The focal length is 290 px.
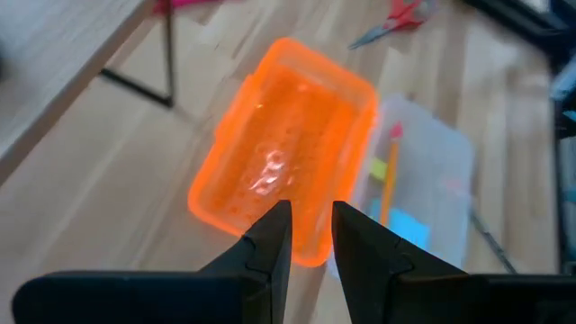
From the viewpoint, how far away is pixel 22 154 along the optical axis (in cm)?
11.7

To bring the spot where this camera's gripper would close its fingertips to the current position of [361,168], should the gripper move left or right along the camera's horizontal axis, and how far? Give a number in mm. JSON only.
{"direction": "right", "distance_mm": 71}

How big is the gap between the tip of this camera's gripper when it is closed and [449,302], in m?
0.068

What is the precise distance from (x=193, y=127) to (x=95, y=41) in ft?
0.526

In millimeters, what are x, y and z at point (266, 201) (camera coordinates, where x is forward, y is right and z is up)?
(288, -23, -36)

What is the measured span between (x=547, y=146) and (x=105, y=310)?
24.35 inches

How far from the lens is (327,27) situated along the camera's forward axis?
39.8cm

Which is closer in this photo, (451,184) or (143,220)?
(143,220)

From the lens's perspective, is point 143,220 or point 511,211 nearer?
point 143,220

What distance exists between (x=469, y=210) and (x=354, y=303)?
35.8 cm

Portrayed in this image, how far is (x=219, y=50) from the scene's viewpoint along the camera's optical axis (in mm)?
331

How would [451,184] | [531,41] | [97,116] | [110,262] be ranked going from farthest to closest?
[531,41] → [451,184] → [97,116] → [110,262]

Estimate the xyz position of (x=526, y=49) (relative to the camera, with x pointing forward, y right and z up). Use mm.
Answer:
(544, 446, 217)

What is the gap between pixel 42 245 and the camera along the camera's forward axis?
22.4 cm

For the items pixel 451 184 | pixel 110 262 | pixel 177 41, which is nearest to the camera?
pixel 110 262

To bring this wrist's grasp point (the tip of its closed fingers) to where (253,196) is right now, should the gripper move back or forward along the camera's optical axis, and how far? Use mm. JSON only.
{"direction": "forward", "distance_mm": 175}

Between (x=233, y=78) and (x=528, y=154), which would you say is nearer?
(x=233, y=78)

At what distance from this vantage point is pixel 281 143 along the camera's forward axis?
1.028ft

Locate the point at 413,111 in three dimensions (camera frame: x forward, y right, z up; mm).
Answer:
(354, 150, 66)

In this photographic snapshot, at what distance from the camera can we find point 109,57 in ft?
0.462

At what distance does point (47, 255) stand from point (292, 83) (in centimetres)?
27.9

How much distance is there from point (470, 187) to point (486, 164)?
2.16 inches

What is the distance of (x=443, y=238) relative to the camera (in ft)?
1.119

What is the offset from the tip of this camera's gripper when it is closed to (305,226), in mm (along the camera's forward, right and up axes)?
(182, 5, -42)

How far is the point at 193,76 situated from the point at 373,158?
221 mm

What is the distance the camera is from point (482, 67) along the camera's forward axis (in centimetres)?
48.1

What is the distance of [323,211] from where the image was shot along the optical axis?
304 mm
